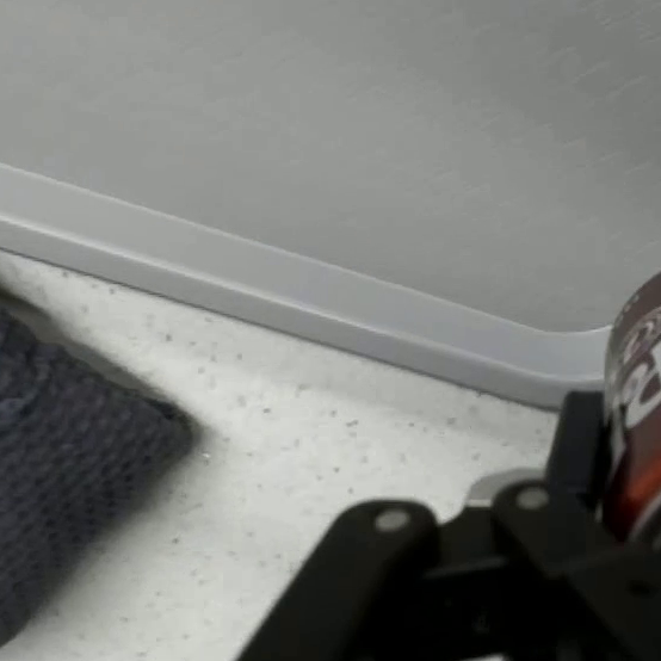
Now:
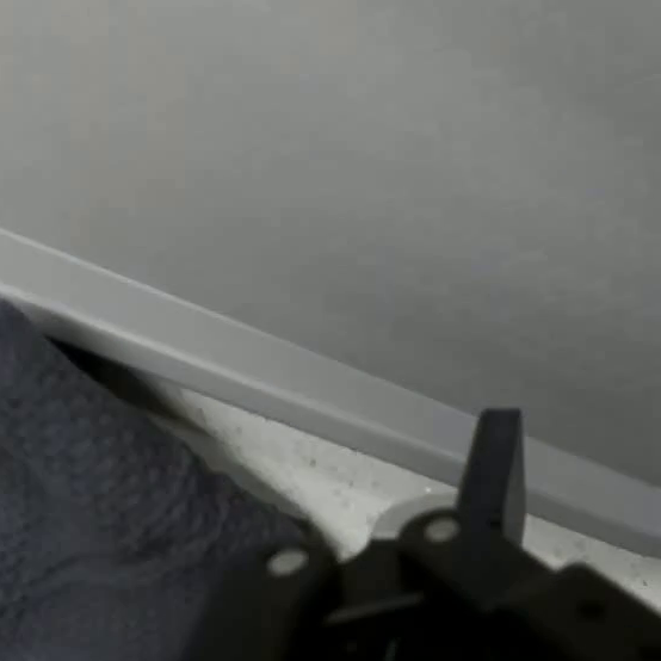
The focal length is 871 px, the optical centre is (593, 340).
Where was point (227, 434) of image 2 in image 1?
[72, 315]
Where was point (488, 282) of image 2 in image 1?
[310, 101]
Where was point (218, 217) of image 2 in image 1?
[13, 59]
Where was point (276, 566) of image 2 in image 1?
on the gripper
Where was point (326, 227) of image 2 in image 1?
[126, 56]
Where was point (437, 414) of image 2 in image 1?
[282, 263]
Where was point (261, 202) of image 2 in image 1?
[53, 35]
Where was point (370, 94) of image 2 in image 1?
out of view
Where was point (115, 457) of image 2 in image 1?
out of view
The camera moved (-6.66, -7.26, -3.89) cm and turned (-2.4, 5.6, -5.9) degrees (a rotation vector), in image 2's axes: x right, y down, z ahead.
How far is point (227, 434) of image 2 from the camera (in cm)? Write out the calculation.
Match in image 1: (72, 315)
Lens distortion: small
With the camera's turn undone = (72, 315) rotated by (2.4, -5.6, 5.9) degrees = (-45, 214)
Parallax in x = -45 - 227 = -272 px
Pixels from centre = -45 - 593 = -638 px
Depth = (focal length × move right - pixels from centre × move ahead) / parallax = (871 × (-6.66) - (-638) × (-3.89)) / (-272) = (-5800.86 - 2481.82) / (-272) = -8282.68 / (-272) = 30.5 cm
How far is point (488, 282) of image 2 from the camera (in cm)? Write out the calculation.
Match in image 1: (310, 101)
Lens distortion: small
With the camera's turn undone = (310, 101) rotated by (2.4, -5.6, 5.9) degrees = (238, 18)
Parallax in y = 18 - 282 = -264 px
Pixels from centre = 18 - 340 = -322 px
Depth = (focal length × move down - pixels from centre × move ahead) / parallax = (871 × (-7.26) - (-322) × (-3.89)) / (-264) = (-6323.46 - 1252.58) / (-264) = -7576.04 / (-264) = 28.7 cm
